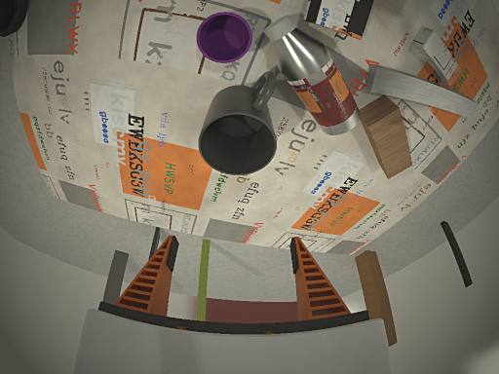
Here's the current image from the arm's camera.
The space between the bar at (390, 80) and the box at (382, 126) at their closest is 5 mm.
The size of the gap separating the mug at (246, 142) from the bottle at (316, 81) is 7 mm.
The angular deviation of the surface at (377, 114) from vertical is 1 deg.
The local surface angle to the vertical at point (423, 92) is 90 deg.
